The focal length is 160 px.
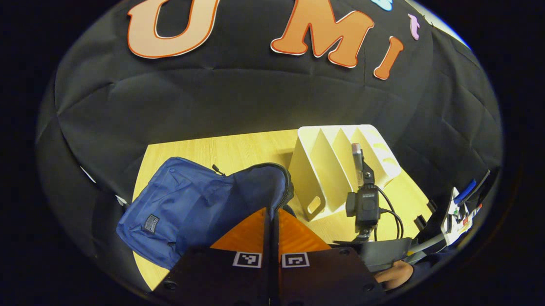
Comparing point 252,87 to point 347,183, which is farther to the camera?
point 252,87

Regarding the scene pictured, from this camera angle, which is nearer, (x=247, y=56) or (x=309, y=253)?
(x=309, y=253)

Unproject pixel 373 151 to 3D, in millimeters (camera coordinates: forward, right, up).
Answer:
(440, 335, 2)

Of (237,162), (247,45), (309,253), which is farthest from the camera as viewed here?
(237,162)

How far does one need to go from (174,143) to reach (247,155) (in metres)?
0.323

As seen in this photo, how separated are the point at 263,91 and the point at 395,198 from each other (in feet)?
2.326

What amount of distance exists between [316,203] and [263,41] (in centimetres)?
54.5

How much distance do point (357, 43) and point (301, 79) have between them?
290 mm

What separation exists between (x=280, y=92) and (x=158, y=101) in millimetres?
429

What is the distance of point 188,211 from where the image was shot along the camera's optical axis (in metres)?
0.291

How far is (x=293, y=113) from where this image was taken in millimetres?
629

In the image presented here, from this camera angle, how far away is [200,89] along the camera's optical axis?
417 millimetres

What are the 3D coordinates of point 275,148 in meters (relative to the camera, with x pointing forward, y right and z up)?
(0.620, 0.014, 0.020)

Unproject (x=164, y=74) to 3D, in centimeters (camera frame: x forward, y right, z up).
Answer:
(32.4, -31.9, 26.1)

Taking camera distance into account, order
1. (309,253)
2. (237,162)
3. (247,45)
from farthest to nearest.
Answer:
(237,162) > (247,45) > (309,253)

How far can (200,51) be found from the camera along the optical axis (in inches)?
12.07

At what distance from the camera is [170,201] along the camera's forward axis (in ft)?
0.957

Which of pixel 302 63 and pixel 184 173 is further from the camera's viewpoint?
pixel 302 63

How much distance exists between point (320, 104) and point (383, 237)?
65.4 cm

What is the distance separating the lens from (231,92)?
466mm

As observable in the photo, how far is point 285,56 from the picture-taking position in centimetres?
39.1

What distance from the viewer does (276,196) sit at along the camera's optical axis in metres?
0.155

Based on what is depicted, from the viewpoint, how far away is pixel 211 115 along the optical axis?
525 millimetres
